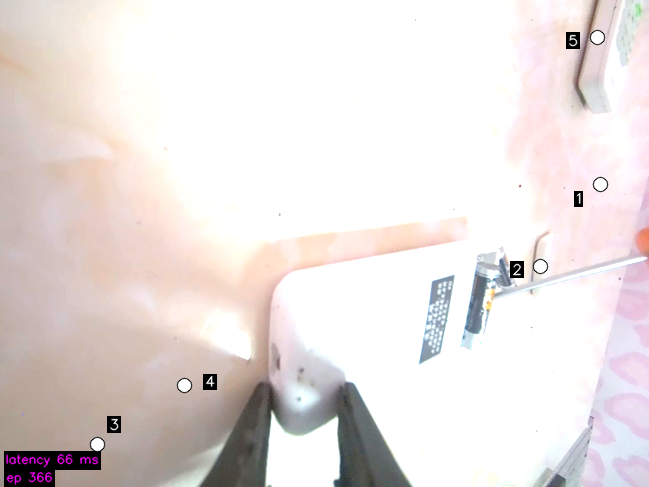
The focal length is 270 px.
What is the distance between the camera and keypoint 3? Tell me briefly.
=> I'd say 6.7 centimetres.
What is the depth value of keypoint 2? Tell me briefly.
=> I'd say 23.6 centimetres.
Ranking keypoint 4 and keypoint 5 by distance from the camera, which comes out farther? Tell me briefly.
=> That's keypoint 5.
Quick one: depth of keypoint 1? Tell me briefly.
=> Estimated at 32.6 centimetres.
